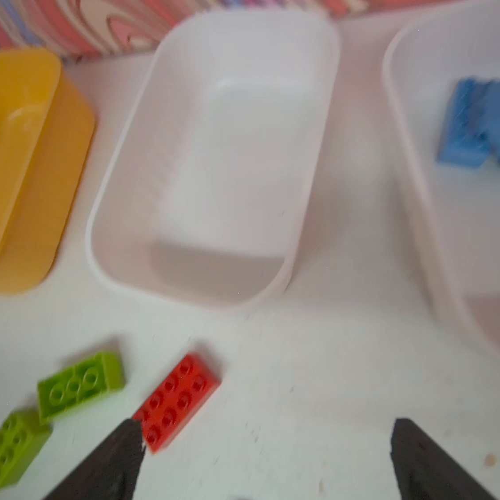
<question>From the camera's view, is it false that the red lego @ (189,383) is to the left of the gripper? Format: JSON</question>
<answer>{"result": "no"}</answer>
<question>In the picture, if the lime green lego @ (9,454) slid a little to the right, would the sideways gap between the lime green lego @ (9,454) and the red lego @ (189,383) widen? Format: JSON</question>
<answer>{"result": "no"}</answer>
